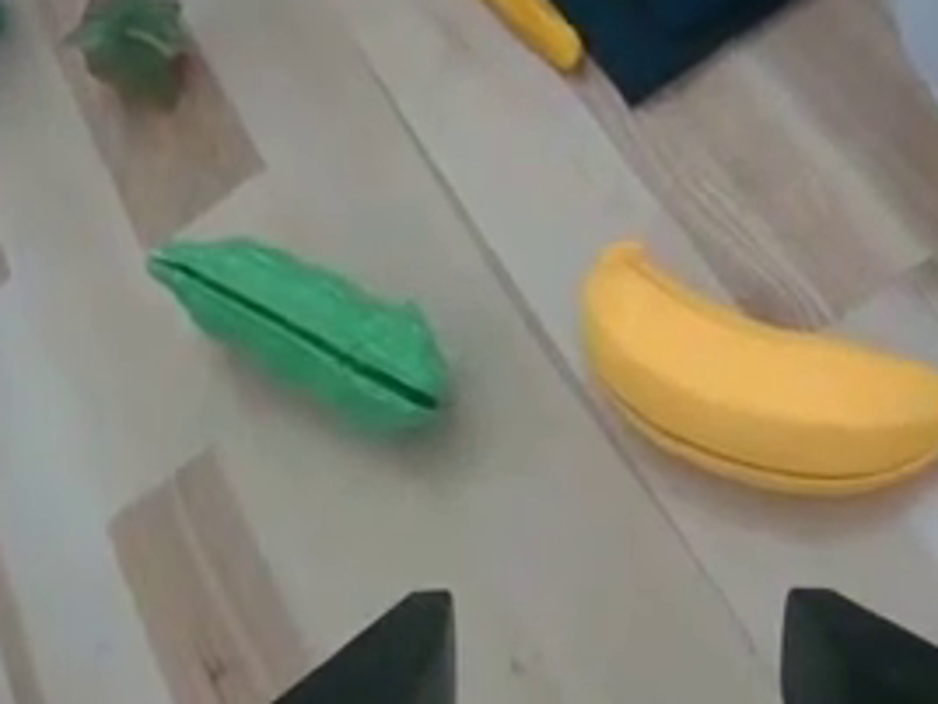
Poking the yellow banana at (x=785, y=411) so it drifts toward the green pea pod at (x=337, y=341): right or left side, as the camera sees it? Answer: right
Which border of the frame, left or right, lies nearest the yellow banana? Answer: right
